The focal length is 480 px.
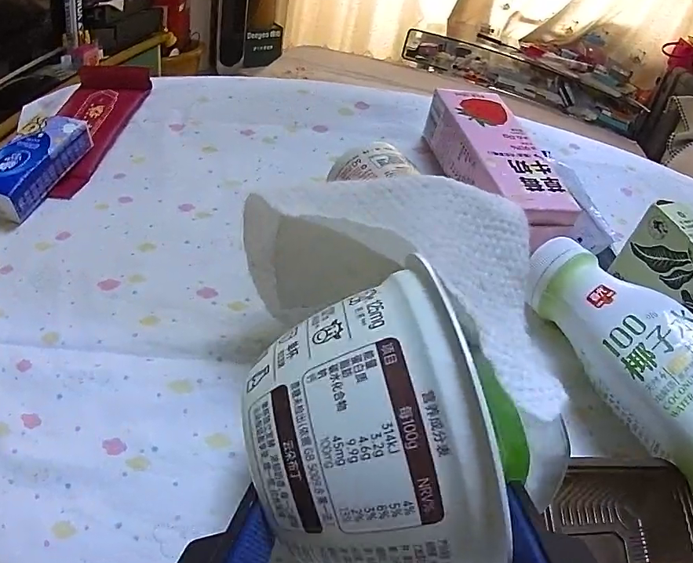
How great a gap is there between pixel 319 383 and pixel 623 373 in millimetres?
129

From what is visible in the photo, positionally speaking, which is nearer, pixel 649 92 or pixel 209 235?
pixel 209 235

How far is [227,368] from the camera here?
0.185m

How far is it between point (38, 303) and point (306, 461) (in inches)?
6.84

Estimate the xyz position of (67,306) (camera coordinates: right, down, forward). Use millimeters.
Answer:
(-130, 6, 199)

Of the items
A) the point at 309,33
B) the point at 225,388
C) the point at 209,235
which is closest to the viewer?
the point at 225,388

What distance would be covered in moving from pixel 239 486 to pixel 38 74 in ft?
5.939

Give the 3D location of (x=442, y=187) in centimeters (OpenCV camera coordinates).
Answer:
(3.0, -3.1, 15.2)

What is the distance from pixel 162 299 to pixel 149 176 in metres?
0.109

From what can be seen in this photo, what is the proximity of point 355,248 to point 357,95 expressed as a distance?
24.0 centimetres

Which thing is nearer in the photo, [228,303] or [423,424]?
[423,424]

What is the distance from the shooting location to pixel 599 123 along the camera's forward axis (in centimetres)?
209.9

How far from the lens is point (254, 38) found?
234.3 cm

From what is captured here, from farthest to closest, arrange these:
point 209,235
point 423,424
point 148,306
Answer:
point 209,235 → point 148,306 → point 423,424

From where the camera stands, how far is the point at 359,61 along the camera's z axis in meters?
2.240

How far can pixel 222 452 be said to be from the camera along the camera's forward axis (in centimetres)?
15.9

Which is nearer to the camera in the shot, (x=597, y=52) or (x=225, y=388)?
(x=225, y=388)

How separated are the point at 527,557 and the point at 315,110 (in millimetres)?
312

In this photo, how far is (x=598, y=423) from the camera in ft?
0.610

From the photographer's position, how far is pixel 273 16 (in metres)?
2.418

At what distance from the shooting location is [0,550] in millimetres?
117

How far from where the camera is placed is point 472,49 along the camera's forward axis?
7.449 feet

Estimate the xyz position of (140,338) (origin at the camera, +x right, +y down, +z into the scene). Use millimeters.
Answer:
(-87, 21, 191)
